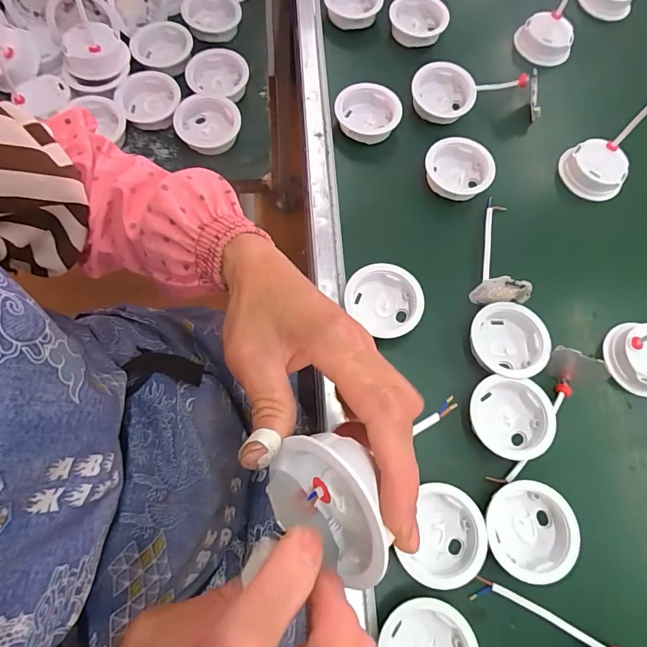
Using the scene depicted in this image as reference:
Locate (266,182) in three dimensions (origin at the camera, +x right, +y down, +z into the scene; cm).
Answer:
(-6.6, -16.4, 48.4)

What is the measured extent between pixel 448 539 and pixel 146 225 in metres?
0.333

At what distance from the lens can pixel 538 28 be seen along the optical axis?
53.3 cm

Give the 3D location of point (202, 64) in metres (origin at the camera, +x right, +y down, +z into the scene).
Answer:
(-0.147, -0.315, 0.506)

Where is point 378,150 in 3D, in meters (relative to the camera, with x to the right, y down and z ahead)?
(0.063, -0.197, 0.475)

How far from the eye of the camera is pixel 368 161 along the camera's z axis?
480 mm

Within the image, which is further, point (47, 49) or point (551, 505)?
point (47, 49)

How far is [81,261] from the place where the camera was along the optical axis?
0.334 m

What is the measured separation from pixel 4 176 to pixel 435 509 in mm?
381

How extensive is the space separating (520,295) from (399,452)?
0.906 ft

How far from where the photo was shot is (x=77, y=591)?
0.289 metres

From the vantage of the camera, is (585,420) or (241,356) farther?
(585,420)

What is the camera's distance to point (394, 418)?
178mm

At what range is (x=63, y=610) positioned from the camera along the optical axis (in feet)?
0.904

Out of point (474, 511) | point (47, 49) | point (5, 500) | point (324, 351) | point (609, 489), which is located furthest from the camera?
point (47, 49)

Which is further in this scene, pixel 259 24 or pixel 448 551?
pixel 259 24

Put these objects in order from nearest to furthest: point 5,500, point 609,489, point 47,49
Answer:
point 5,500 → point 609,489 → point 47,49

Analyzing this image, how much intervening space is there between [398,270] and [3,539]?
0.342 meters

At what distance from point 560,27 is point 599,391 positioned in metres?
0.468

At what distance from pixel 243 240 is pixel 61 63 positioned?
41.9 cm

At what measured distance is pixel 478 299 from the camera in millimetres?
404

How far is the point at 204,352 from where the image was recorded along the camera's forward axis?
1.609 feet

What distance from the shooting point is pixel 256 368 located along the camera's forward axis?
0.692 feet
